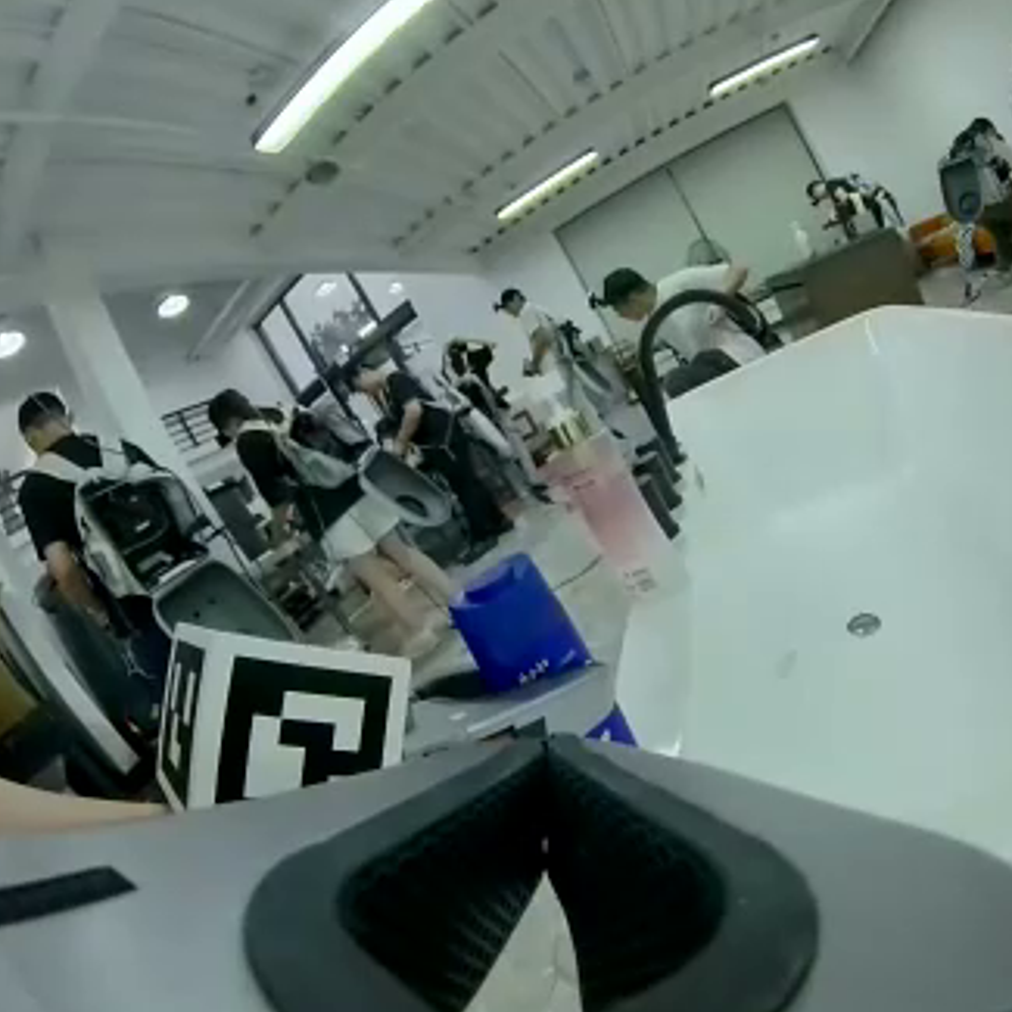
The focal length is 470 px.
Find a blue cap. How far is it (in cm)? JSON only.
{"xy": [521, 621], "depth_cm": 22.8}
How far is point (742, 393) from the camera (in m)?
1.281
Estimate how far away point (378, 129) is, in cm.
241.1
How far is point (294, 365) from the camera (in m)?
4.218
